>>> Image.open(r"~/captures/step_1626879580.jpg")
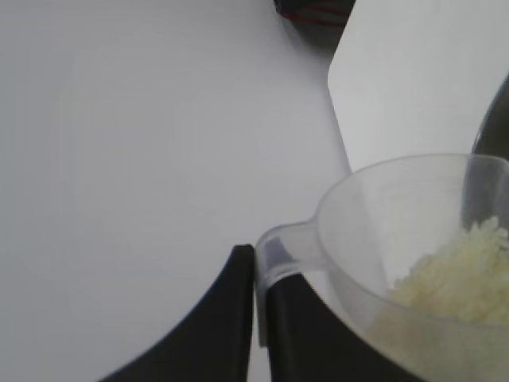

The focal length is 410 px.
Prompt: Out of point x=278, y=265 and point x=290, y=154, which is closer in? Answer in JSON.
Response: {"value": "point x=278, y=265"}

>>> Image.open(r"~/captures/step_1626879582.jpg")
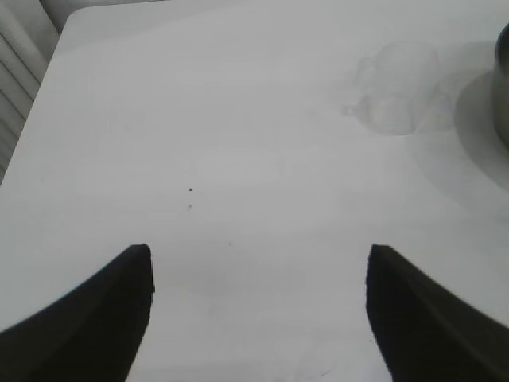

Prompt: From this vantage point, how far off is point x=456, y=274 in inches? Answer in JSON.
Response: {"value_in": 14.0}

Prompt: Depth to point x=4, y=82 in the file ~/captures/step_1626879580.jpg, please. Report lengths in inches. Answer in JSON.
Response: {"value_in": 26.2}

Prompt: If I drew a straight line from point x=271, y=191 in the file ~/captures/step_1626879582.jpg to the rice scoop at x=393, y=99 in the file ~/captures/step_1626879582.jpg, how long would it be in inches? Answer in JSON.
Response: {"value_in": 7.4}

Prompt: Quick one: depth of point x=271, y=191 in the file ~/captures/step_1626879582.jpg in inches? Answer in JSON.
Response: {"value_in": 16.2}

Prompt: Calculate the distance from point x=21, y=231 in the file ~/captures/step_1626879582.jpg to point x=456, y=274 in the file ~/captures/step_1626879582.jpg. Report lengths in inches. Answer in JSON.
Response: {"value_in": 15.8}

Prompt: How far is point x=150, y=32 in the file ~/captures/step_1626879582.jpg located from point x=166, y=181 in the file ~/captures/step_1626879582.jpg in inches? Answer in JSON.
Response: {"value_in": 10.1}

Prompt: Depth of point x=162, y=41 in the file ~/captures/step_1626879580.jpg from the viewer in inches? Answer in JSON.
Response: {"value_in": 31.5}

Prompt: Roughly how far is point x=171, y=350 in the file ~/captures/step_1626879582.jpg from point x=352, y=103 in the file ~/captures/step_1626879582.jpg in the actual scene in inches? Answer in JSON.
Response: {"value_in": 12.7}

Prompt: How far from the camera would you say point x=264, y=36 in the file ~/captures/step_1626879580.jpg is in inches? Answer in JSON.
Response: {"value_in": 34.7}

